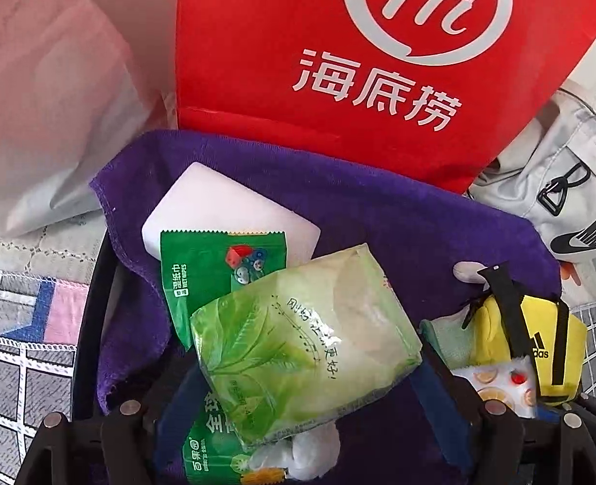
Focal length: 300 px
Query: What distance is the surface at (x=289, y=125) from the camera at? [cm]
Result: Estimated at 16.8 cm.
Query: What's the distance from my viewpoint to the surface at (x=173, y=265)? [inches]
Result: The depth is 4.6 in.
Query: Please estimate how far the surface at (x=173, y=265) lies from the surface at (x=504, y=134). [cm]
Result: About 21.6 cm.
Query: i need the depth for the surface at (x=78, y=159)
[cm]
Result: Close to 12.6 cm.
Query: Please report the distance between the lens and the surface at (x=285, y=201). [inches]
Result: Somewhere near 7.2 in.
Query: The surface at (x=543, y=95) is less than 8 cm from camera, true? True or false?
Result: false
